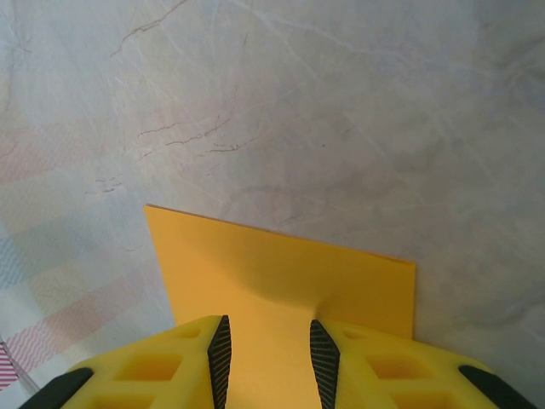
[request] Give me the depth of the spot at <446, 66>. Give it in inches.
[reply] 2 inches
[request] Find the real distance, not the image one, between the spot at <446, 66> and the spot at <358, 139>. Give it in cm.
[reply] 2 centimetres
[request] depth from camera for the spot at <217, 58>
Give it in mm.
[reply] 78 millimetres
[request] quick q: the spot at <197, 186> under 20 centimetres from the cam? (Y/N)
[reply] Y
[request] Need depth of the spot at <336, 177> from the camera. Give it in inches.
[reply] 3 inches
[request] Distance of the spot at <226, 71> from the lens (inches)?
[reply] 3 inches
